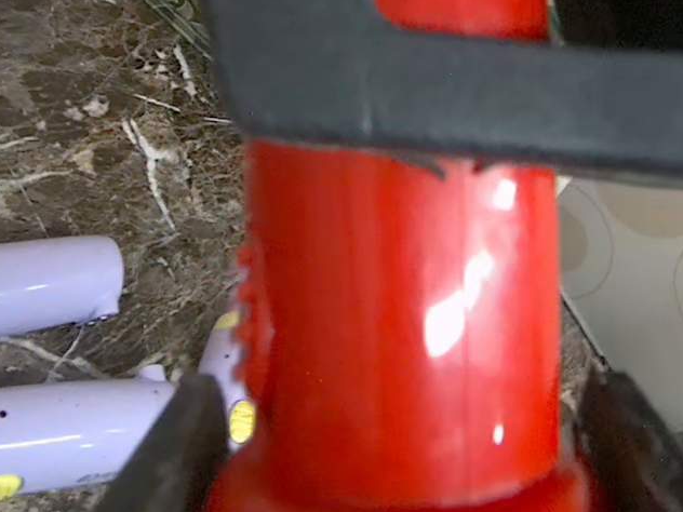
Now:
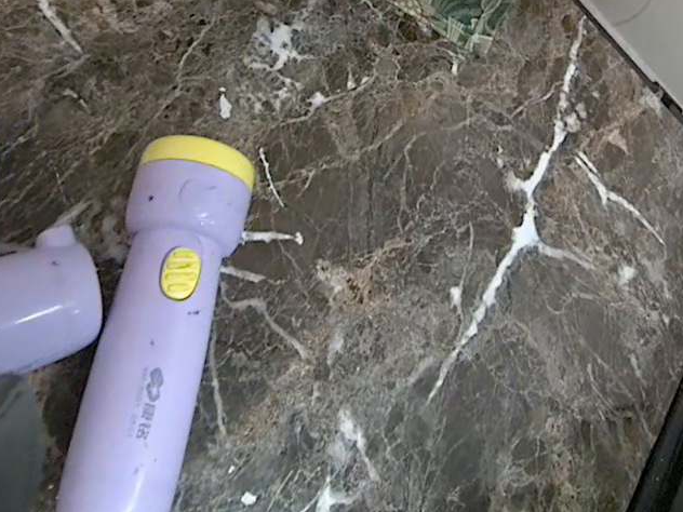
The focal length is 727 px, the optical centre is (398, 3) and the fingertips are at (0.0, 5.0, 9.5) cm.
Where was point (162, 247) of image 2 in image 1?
[231, 398]
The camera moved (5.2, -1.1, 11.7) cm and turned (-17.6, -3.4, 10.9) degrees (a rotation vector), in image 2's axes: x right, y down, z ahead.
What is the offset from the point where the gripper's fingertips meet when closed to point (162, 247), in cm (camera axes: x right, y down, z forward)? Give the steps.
Same point in image 1: (231, 398)
Lens distortion: small
Corrected for the turn = (231, 398) rotated by (17.6, 3.4, -10.9) degrees = (340, 159)
Disparity in x = 340 − 162 = 178 px
Pixels from centre = 340 − 398 = -58 px
Depth = (focal length × move right − pixels from centre × move ahead) / disparity = (727 × 5.2 − (-58) × 11.7) / 178 = (3780.4 − (-678.6)) / 178 = 4459 / 178 = 25.1 cm
Right of the camera ≈ -8.1 cm
Down from the camera ≈ 7.9 cm
From the fingertips = (right, down, depth) − fingertips = (-8.1, 7.9, 25.1) − (0.0, 5.0, 9.5) = (-8.1, 2.9, 15.6) cm
Is that point where the fingertips would close? no
